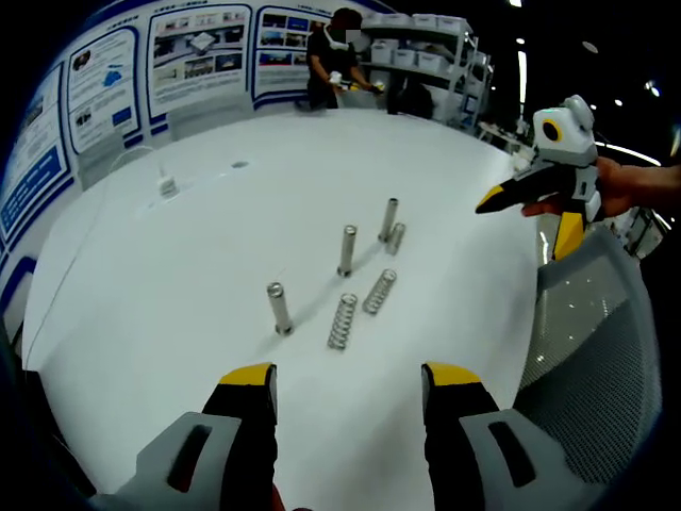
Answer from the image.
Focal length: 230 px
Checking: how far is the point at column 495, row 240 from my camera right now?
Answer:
32.8 cm
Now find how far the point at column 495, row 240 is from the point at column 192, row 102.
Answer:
223.5 cm
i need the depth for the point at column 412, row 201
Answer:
37.4 cm
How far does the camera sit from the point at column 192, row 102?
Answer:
122.8 cm
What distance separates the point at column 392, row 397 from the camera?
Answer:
15.4 cm
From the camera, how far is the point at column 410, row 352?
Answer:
18.3 cm
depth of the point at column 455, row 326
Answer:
20.5 cm
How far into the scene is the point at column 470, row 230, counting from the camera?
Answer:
33.4 cm
